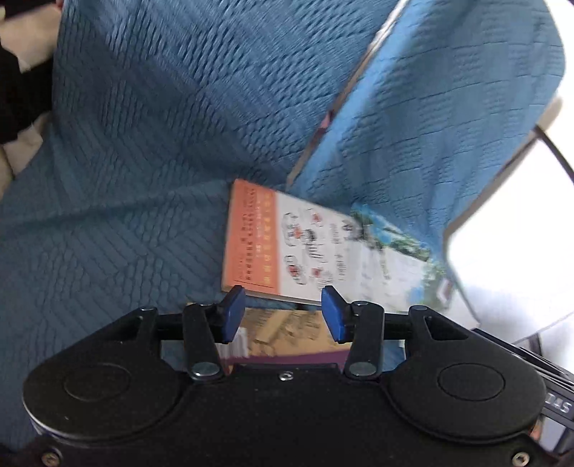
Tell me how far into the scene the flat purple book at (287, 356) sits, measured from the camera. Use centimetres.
Its depth is about 24.9 centimetres.
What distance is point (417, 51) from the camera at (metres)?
I'd say 0.201 metres.
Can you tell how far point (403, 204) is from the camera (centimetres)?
The camera is 40.4 centimetres from point (403, 204).
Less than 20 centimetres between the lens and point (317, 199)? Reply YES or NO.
NO
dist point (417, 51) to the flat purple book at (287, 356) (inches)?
Somewhere around 12.9 inches.
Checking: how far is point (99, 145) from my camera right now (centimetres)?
25.2 centimetres.
